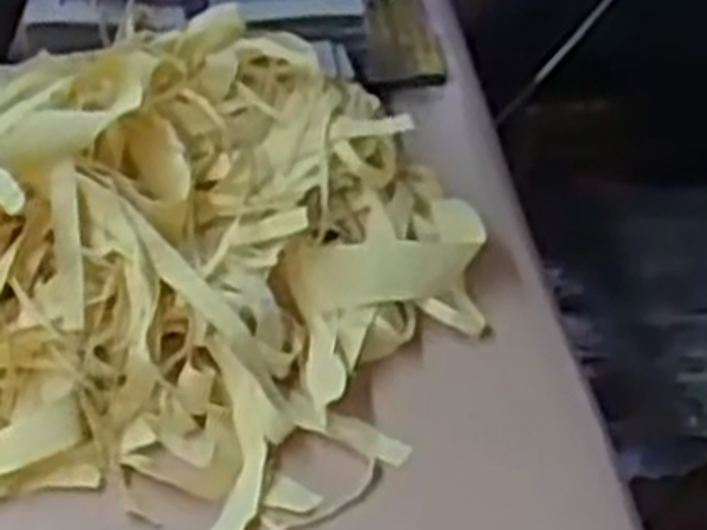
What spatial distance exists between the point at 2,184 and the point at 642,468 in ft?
1.281

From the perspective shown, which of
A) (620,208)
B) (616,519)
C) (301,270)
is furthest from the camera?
(620,208)

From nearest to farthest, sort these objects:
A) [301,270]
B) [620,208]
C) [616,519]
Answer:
1. [616,519]
2. [301,270]
3. [620,208]

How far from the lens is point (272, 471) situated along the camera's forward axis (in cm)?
45.3

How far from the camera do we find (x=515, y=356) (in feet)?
1.676

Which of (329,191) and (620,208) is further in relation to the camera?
(620,208)

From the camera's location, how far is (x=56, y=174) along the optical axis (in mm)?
472

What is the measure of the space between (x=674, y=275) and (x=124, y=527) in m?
0.469

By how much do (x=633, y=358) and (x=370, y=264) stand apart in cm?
28.4

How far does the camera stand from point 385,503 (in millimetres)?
450

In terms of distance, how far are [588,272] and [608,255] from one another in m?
0.034

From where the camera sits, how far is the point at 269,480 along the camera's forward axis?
45.0 cm

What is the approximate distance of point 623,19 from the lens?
1068 mm

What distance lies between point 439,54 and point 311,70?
0.175m

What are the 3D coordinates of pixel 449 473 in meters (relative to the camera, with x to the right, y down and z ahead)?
(0.032, 0.070, 0.461)

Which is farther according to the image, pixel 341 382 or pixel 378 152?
pixel 378 152

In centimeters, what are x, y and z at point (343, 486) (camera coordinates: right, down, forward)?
(-0.4, 7.4, 45.5)

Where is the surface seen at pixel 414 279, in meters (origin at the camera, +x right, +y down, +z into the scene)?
(0.023, 0.005, 0.511)

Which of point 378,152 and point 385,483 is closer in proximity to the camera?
point 385,483

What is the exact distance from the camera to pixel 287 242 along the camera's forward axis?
1.636ft

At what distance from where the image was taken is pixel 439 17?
2.467 ft

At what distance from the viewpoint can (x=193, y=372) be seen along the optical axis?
1.529ft

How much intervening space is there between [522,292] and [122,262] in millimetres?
164
